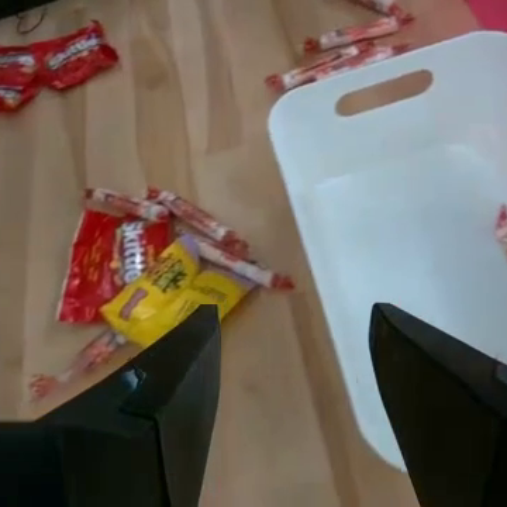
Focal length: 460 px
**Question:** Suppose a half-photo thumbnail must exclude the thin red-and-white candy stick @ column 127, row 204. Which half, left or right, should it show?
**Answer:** right

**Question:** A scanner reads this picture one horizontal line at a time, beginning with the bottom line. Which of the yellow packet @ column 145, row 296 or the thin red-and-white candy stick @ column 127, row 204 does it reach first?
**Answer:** the yellow packet

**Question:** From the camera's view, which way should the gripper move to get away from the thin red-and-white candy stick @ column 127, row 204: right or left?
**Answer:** right

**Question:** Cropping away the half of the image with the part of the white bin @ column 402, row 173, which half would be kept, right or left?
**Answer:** left

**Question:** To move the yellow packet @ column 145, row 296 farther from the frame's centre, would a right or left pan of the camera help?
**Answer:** right

